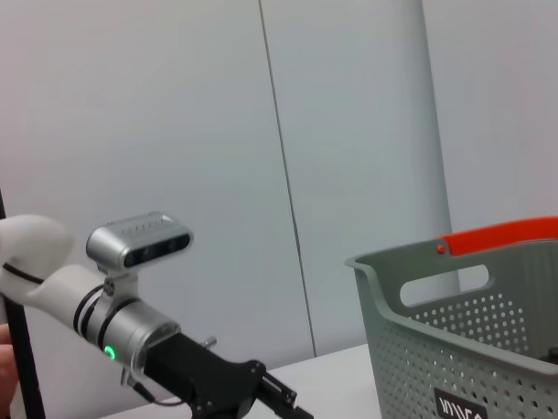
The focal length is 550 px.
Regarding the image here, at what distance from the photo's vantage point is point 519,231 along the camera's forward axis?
60.2 centimetres

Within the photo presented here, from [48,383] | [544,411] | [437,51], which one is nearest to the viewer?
[544,411]

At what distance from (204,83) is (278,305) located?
35.0 centimetres

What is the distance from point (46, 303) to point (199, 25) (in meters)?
0.455

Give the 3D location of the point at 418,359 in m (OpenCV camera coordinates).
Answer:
(0.106, 0.114, 0.420)

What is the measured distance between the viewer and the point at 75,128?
751 millimetres

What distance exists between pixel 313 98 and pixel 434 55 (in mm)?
203

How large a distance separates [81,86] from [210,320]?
1.227ft

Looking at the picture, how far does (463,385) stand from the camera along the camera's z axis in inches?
14.63

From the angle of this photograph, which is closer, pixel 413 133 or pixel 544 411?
pixel 544 411

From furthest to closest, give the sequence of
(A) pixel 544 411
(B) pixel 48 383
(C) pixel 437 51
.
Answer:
(C) pixel 437 51 → (B) pixel 48 383 → (A) pixel 544 411

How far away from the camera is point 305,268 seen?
0.865 meters

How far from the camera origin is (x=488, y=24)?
2.479 ft

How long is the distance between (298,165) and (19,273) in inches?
17.46

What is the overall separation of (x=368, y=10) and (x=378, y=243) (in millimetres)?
368

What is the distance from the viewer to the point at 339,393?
0.699m

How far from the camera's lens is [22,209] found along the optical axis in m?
0.738

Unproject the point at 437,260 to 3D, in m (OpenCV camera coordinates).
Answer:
(0.166, 0.053, 0.577)

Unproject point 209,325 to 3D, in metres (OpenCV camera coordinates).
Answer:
(-0.102, 0.172, 0.824)

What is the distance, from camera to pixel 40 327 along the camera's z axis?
2.459ft

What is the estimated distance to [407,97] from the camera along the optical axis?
89.7 cm

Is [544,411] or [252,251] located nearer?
[544,411]
